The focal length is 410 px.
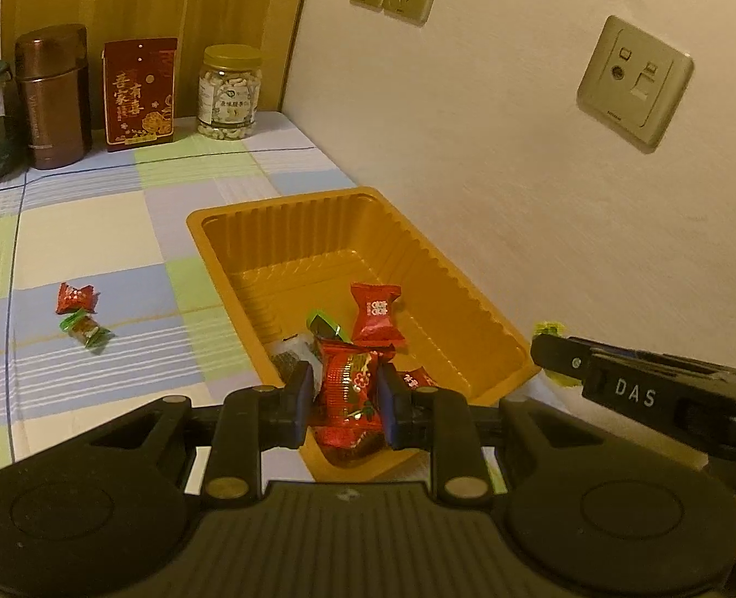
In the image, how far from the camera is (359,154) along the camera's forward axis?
1.820 ft

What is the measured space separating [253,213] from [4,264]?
287 millimetres

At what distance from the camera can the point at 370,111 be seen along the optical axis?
0.512 m

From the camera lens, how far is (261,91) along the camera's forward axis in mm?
651

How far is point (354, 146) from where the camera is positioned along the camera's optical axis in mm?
557

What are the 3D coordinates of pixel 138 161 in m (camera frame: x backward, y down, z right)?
(-0.483, -0.189, -0.319)

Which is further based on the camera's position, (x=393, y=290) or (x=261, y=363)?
(x=393, y=290)

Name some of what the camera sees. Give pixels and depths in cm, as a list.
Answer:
- orange plastic tray [227, 232]: 35.8 cm
- green candy [86, 331]: 28.0 cm
- red flowered candy packet [347, 380]: 14.6 cm
- red box [140, 93]: 44.7 cm
- brown canister [54, 96]: 36.5 cm
- wall [522, 172]: 36.0 cm

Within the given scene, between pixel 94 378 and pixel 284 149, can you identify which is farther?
pixel 284 149

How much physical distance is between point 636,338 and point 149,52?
2.119 feet

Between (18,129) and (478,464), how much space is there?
642mm

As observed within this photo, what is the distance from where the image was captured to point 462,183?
0.423 metres

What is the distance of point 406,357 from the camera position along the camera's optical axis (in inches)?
14.55

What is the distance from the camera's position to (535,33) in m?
0.295

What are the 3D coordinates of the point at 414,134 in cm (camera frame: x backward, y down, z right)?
(-45.9, -19.5, 5.7)

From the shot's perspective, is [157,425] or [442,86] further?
[442,86]

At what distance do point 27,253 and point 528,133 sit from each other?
52.9 centimetres

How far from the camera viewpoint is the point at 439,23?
1.234 ft
